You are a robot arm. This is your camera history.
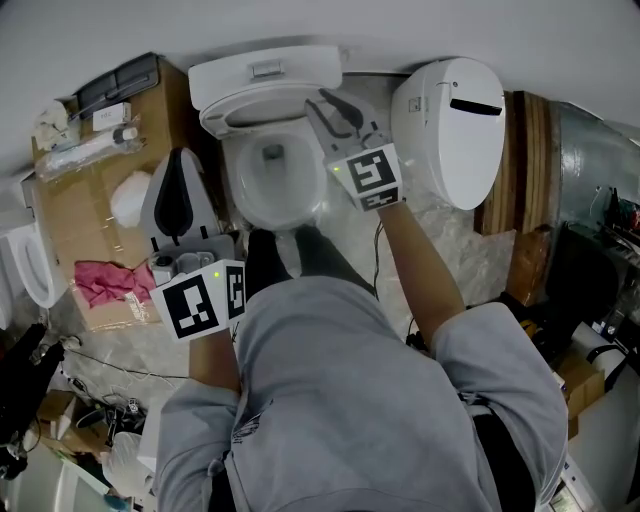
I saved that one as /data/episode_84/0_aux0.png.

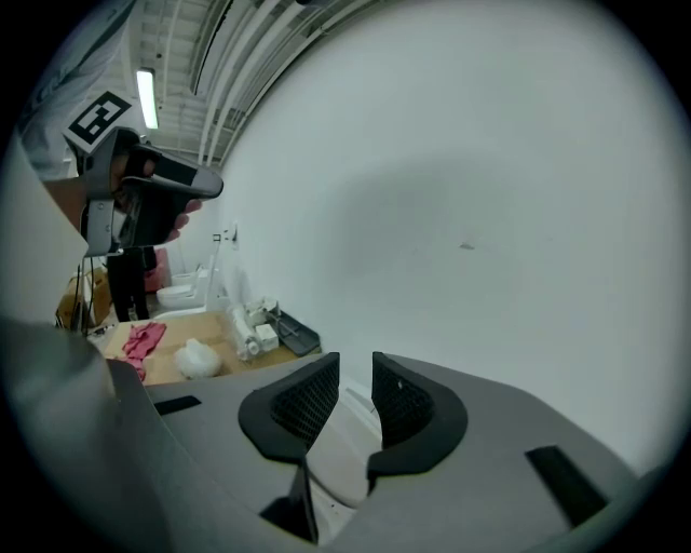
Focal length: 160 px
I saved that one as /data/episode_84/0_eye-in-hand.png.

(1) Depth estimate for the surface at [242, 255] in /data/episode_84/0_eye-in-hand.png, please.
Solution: Approx. 115.2 cm
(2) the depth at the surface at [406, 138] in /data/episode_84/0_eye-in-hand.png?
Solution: Approx. 31.5 cm
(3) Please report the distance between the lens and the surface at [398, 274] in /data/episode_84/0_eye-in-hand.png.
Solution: Approx. 35.5 cm
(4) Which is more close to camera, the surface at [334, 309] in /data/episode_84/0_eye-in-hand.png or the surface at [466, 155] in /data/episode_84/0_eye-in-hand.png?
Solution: The surface at [466, 155] in /data/episode_84/0_eye-in-hand.png
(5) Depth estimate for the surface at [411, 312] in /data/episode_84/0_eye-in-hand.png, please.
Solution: Approx. 34.0 cm
